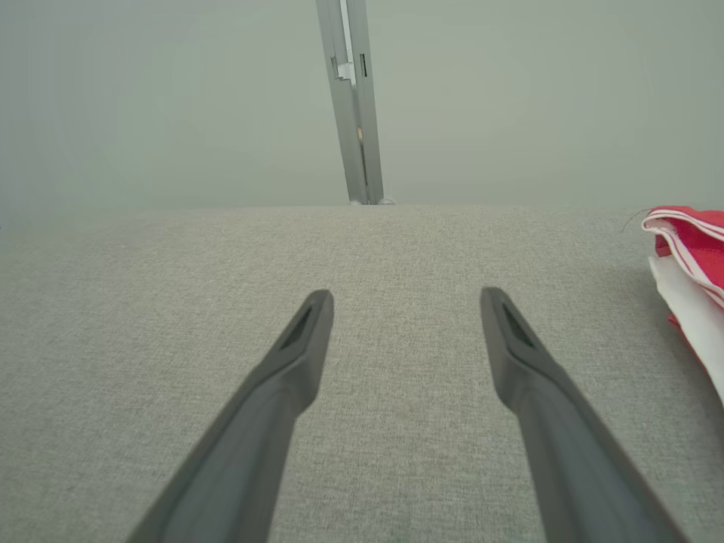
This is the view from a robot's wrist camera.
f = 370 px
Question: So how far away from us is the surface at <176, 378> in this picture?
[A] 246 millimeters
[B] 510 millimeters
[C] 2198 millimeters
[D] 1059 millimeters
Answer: A

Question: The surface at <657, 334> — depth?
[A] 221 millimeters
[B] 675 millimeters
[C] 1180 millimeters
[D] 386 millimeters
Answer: A

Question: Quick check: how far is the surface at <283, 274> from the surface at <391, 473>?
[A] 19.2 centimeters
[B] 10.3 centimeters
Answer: A

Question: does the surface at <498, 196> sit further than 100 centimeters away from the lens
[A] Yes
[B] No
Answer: B

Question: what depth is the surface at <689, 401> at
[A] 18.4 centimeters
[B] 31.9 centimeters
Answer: A

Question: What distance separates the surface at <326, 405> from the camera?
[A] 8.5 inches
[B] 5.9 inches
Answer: A

